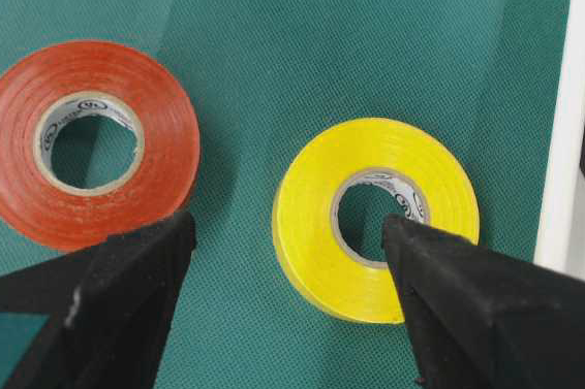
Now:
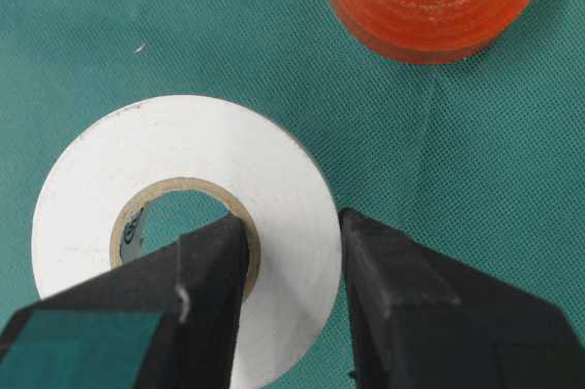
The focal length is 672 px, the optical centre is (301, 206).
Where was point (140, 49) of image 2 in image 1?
out of view
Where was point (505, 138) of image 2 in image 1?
hidden
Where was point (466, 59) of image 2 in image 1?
hidden
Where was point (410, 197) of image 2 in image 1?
out of view
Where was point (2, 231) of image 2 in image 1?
out of view
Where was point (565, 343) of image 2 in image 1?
on the gripper
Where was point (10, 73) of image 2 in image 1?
out of view
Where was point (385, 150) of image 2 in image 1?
hidden
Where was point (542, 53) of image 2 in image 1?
[202, 253]
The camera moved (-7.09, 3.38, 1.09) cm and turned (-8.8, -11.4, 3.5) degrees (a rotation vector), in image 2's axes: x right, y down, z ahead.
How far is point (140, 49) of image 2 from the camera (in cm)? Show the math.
Match in image 1: out of view, so can't triangulate
Estimated depth: about 23.9 cm
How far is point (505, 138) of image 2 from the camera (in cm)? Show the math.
Match in image 1: hidden, so can't triangulate
Estimated depth: about 23.3 cm
